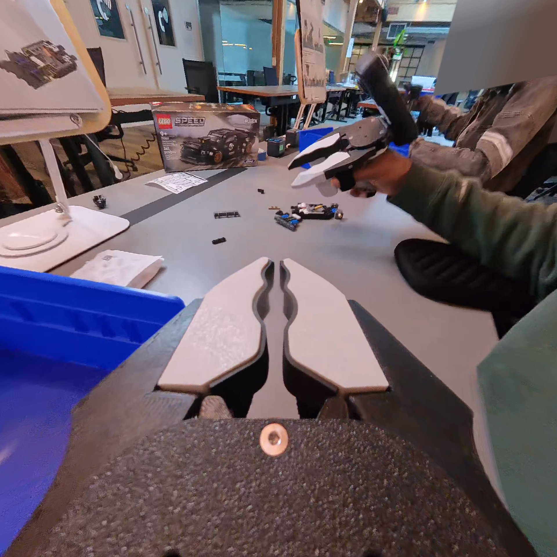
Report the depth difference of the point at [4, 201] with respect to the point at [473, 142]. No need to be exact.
Seen from the camera, the point at [4, 201] lies further off than the point at [473, 142] by about 33 in.

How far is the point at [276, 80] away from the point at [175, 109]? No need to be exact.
As the crow flies, the point at [276, 80] to the point at [175, 109] is 185 in.

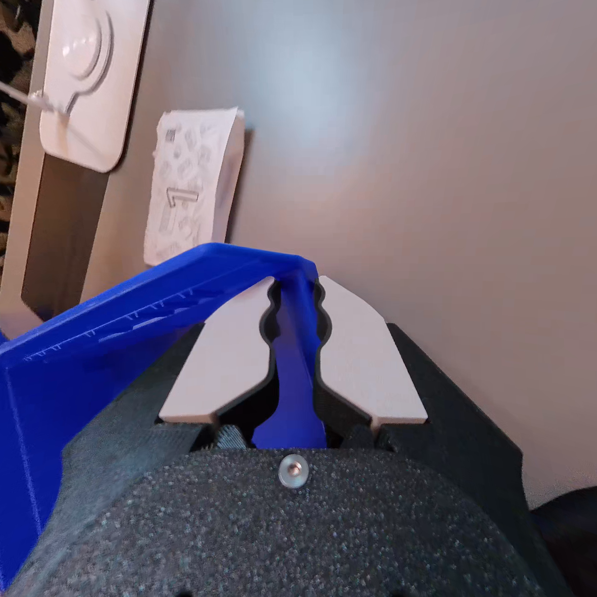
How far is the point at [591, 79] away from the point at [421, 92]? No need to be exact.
As the crow flies, the point at [591, 79] to the point at [421, 92] is 3 in.

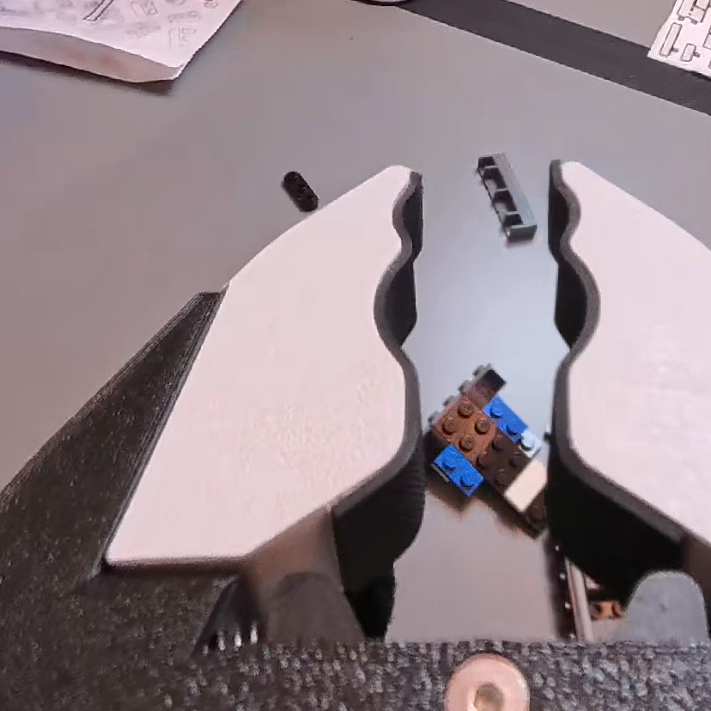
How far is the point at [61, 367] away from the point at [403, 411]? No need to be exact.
As the crow flies, the point at [61, 367] to the point at [403, 411] is 9 in.

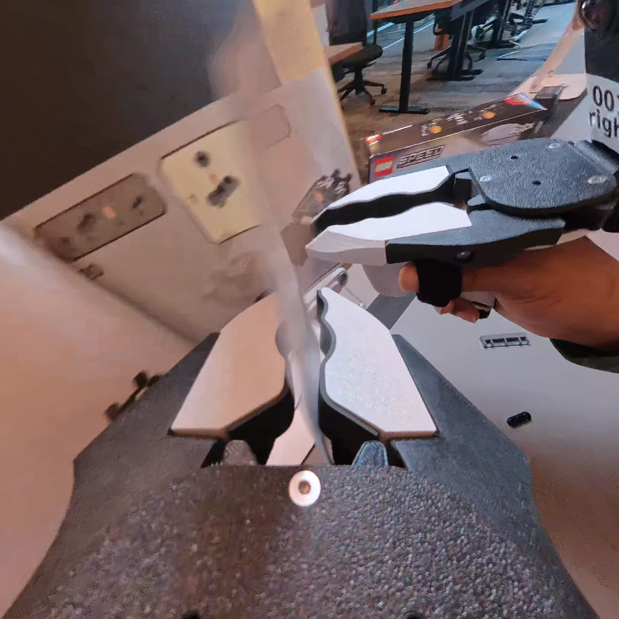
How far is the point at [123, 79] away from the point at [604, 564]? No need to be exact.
As the crow flies, the point at [123, 79] to the point at [604, 564] is 17 in.

